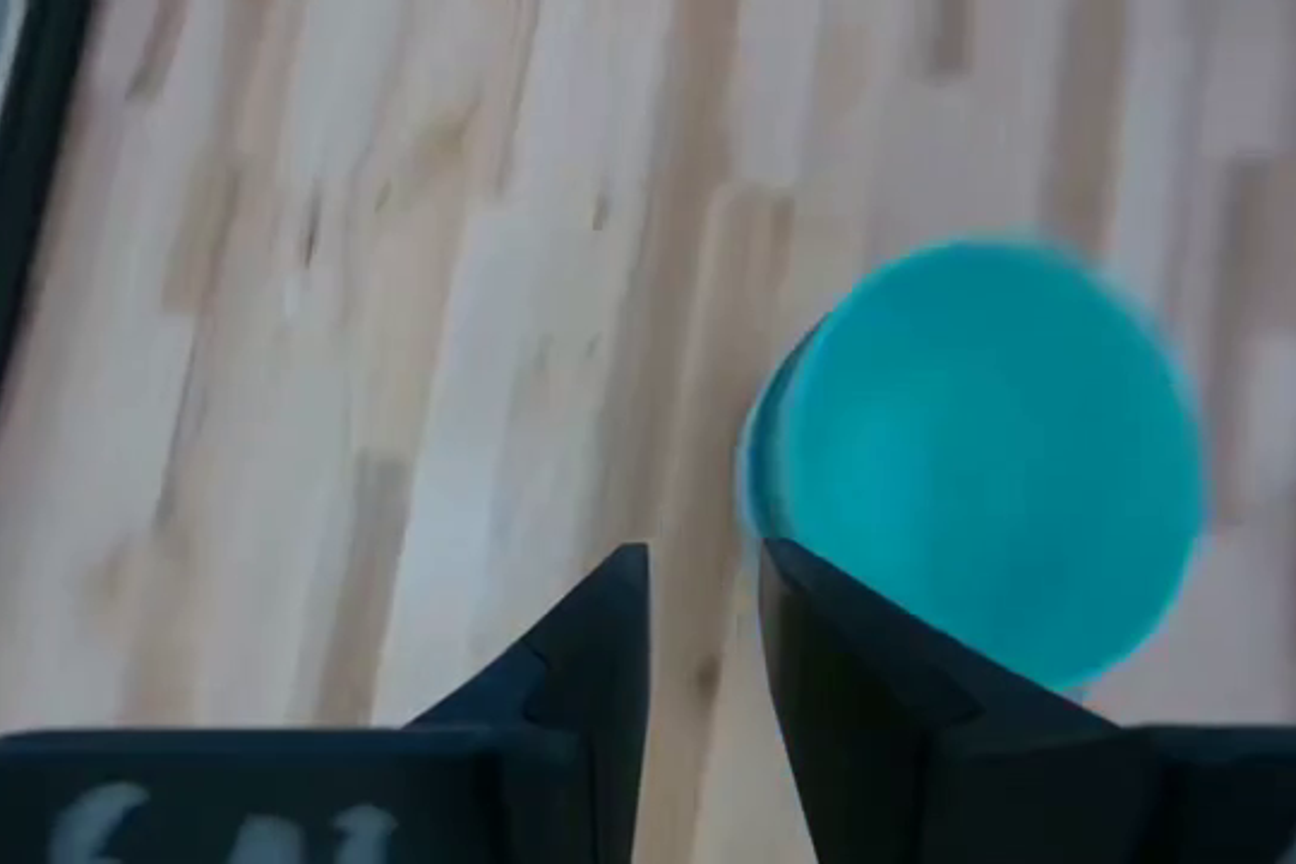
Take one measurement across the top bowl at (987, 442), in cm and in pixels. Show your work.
True size: about 14.4 cm
Edges: (819, 332), (1189, 554)
Apparent size = sqrt((1189 - 819)^2 + (554 - 332)^2) = 431 px
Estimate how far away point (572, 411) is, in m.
0.416
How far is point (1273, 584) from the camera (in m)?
0.411
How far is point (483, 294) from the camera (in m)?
0.422
